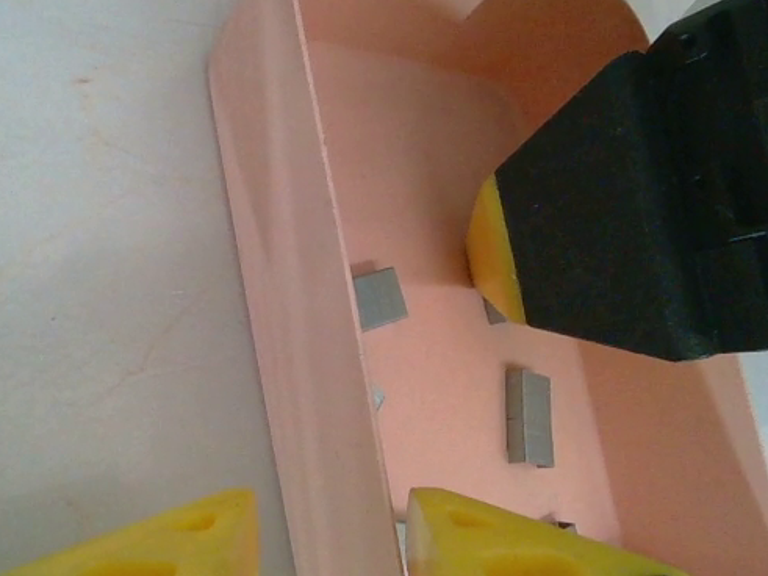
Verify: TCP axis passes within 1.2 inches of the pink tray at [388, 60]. No.
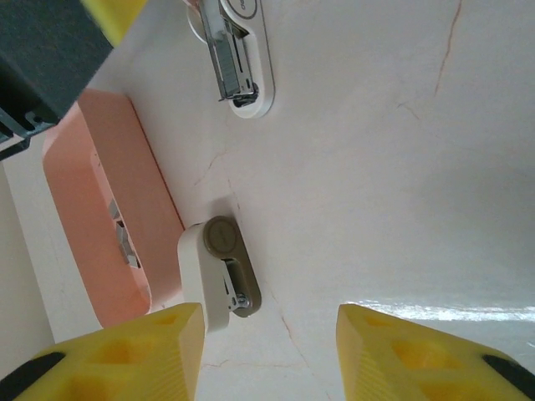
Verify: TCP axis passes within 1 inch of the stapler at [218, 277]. No.
